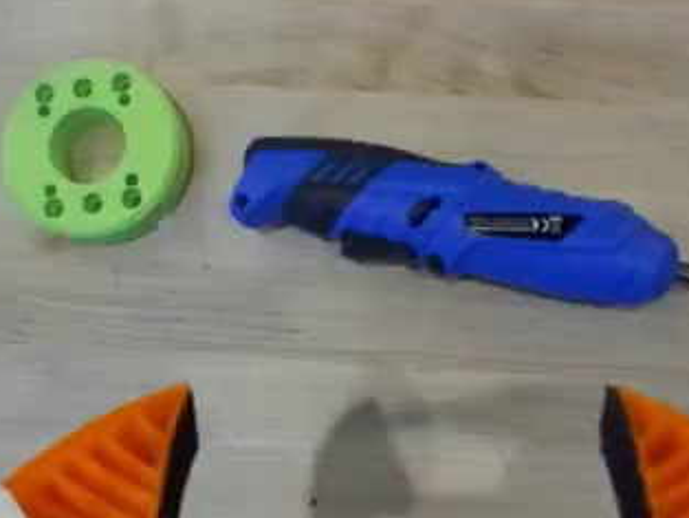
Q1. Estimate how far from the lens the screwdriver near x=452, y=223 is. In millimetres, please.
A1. approx. 352mm

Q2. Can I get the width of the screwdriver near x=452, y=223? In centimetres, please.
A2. approx. 5.1cm

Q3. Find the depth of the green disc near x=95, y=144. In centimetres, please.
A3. approx. 40.4cm

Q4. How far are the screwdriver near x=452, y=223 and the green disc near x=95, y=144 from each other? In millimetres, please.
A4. approx. 189mm

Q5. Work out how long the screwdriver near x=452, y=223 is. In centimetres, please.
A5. approx. 20.4cm

